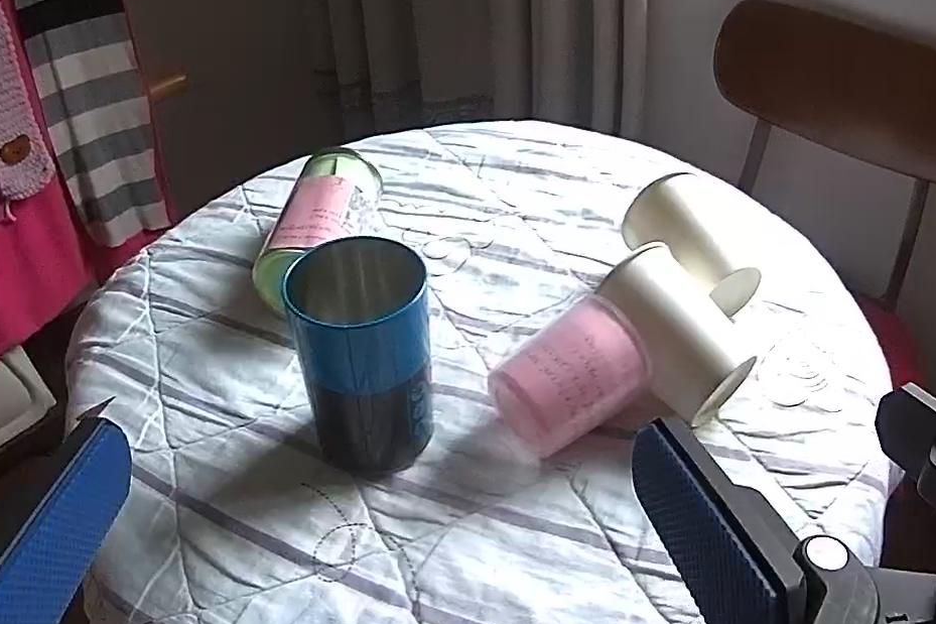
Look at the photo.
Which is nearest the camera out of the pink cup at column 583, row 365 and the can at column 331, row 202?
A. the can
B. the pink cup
B.
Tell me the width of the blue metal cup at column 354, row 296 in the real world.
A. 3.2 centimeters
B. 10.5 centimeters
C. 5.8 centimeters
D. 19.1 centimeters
C.
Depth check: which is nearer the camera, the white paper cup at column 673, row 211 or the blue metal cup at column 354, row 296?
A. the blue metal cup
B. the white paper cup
A.
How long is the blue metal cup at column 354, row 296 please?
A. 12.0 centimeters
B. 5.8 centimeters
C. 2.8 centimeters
A.
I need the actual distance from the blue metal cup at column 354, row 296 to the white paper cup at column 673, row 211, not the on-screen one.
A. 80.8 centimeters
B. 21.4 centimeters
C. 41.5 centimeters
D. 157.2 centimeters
B.
